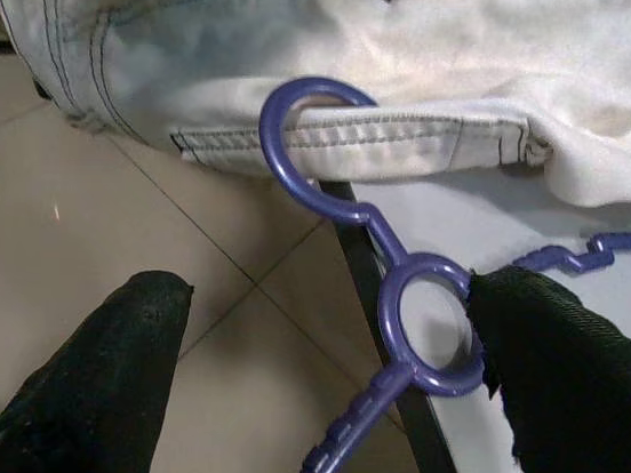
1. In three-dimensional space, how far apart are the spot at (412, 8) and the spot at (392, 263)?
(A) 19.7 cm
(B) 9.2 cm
B
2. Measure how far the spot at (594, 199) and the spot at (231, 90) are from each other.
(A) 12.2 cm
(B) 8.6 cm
A
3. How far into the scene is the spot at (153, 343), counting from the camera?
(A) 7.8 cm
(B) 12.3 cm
A
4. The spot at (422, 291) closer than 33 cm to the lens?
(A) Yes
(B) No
A
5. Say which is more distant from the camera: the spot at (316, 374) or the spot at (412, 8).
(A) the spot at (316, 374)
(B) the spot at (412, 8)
A
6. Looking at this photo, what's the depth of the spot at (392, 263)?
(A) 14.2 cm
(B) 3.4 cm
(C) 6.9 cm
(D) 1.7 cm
A
